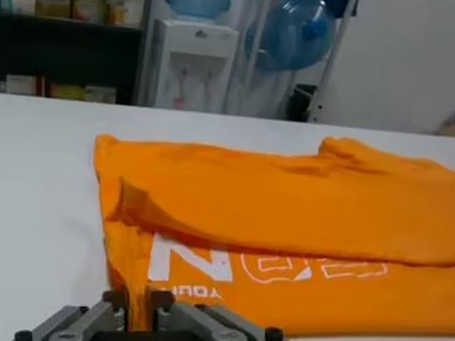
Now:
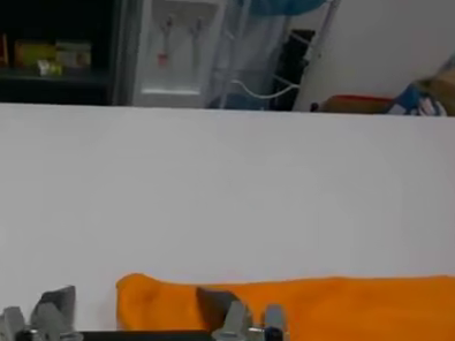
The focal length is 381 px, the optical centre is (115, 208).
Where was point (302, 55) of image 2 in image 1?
[306, 107]
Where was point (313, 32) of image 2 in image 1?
[315, 87]
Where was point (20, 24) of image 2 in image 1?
[57, 70]
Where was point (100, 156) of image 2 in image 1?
[110, 127]
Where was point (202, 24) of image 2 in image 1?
[212, 74]
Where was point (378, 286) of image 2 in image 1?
[282, 194]
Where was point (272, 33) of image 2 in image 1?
[279, 87]
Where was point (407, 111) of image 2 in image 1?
hidden
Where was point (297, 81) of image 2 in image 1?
hidden
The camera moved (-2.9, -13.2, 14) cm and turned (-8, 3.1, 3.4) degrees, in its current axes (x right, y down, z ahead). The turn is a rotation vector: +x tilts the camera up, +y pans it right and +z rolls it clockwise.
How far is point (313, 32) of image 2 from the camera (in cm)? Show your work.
In image 1: (315, 87)
Lens distortion: small
With the camera's turn undone = (315, 87) rotated by (8, -3.1, -3.4) degrees = (291, 18)
Shift in x = 291 - 313 = -22 px
Pixels from centre = 291 - 115 = 176 px
Depth = (focal length · move right - pixels from centre · move ahead) / shift = (381 · (-2.9) - 176 · 14) / (-22) = (-1104.9 - 2464) / (-22) = -3568.9 / (-22) = 162.2 cm
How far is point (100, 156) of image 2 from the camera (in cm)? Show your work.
In image 1: (110, 127)
Lens distortion: small
With the camera's turn undone = (110, 127) rotated by (8, -3.1, -3.4) degrees = (82, 70)
Shift in y = 70 - 156 = -86 px
Pixels from centre = 70 - 208 = -138 px
Depth = (focal length · move down - pixels from centre · move ahead) / shift = (381 · (-13.2) - (-138) · 14) / (-86) = (-5029.2 - (-1932)) / (-86) = -3097.2 / (-86) = 36.0 cm
